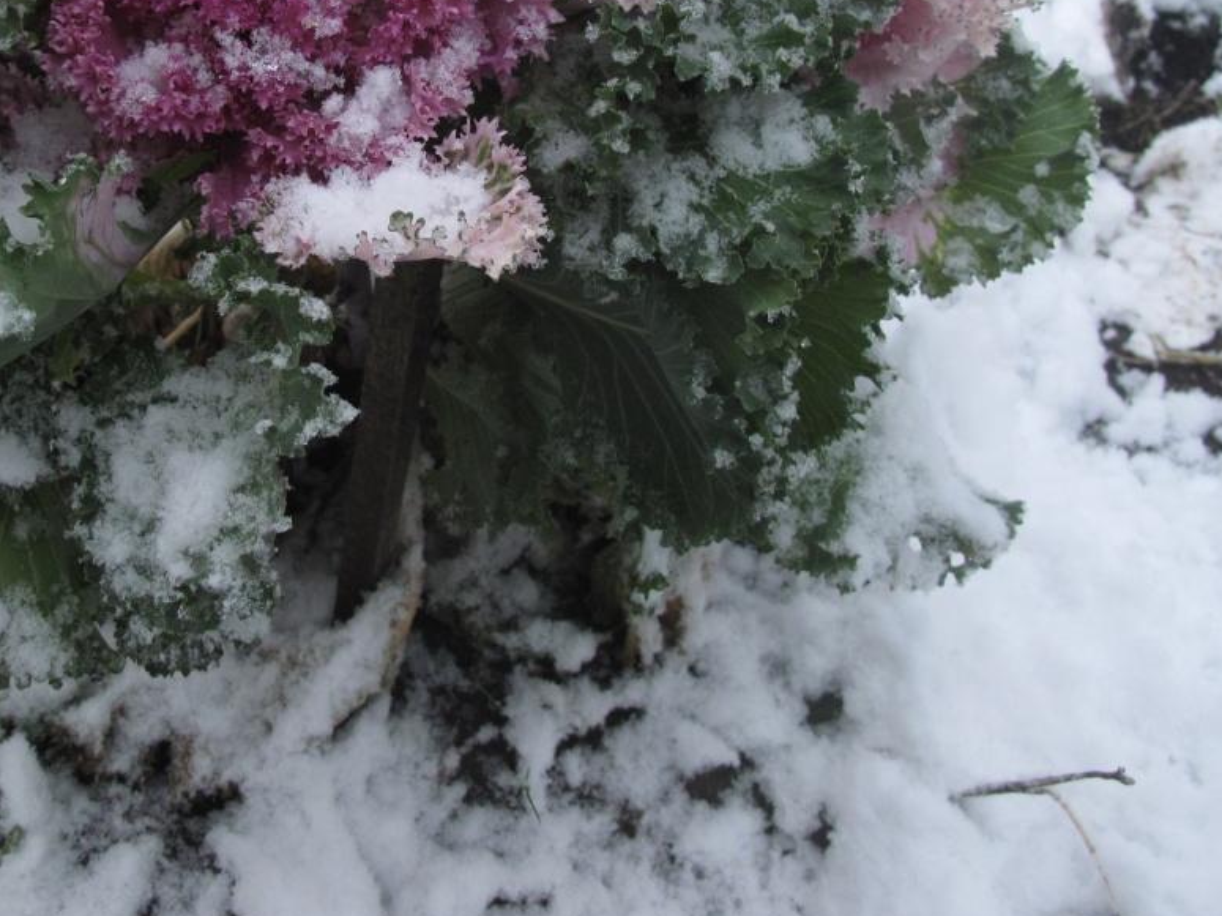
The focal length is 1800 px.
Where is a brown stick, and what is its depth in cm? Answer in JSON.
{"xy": [387, 424], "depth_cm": 61.9}
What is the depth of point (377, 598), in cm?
68.2
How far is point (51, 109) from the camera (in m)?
0.521
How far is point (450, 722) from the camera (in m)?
0.693
